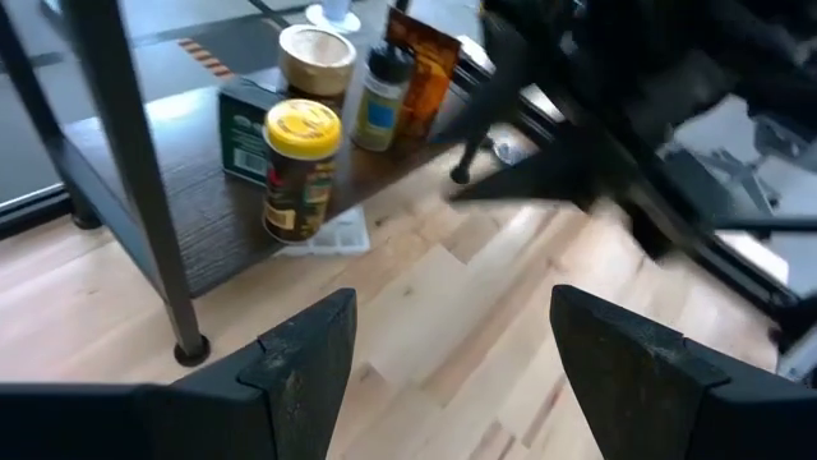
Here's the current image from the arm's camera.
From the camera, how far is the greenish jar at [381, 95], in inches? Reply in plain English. It's 15.0 in away.
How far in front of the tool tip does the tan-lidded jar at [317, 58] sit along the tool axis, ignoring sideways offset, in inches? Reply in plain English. Something like 9.7 in.
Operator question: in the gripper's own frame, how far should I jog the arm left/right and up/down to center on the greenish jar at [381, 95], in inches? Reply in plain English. The in-plane displacement from the gripper axis to the greenish jar at [381, 95] amounts to 1.5 in to the left and 1.8 in up.
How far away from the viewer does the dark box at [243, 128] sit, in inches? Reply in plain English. Roughly 12.9 in.
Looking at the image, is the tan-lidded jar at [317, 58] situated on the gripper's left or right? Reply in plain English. The answer is left.
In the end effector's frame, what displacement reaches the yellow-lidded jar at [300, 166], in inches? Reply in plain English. Approximately 3.3 in to the left, 0.1 in up and 7.0 in forward.
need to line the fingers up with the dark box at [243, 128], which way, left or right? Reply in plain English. I'd say left.
